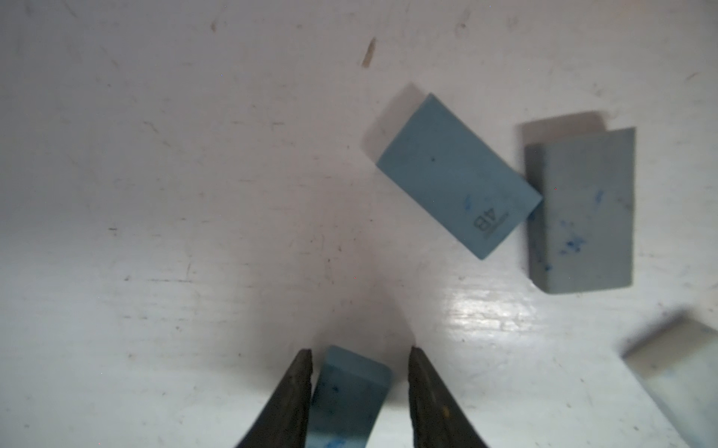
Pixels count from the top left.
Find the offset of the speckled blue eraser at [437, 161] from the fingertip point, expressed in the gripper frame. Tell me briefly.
About 2.3 cm right, 7.0 cm up and 0.8 cm forward.
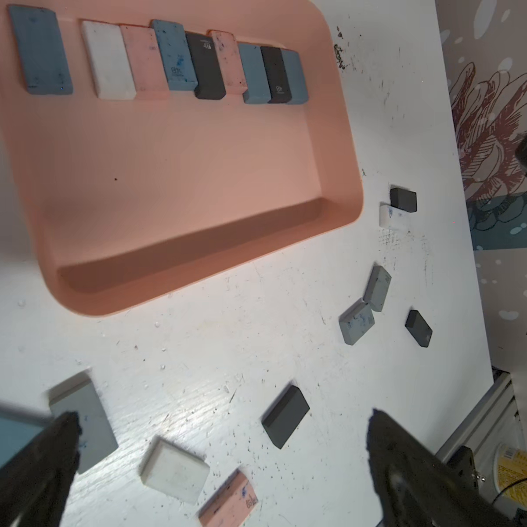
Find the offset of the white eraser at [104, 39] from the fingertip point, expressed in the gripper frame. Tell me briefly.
About 7.7 cm left, 12.1 cm up and 17.4 cm forward.
